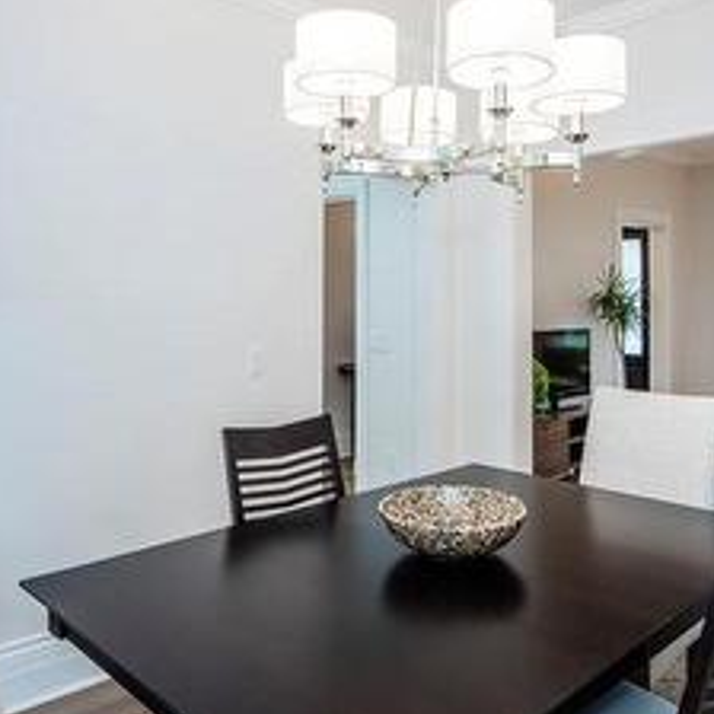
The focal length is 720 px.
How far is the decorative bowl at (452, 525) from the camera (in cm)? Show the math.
Endpoints: (377, 511), (527, 511)
Real span ~ 33.8 cm
Apparent span = 527 - 377 = 150 px
Distance from the camera = focal length * real span / apparent span = 720 * 33.8 / 150 = 162.2 cm
